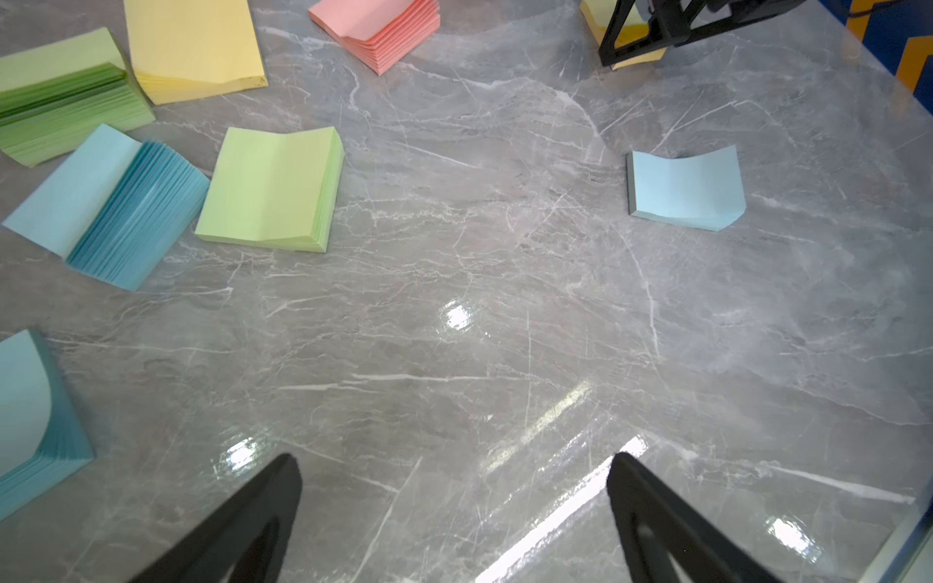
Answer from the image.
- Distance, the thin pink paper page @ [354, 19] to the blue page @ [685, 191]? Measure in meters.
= 0.297
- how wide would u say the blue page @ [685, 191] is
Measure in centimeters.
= 5.5
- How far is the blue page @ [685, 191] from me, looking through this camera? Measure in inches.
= 10.2
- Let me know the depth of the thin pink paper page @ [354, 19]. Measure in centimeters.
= 26.8
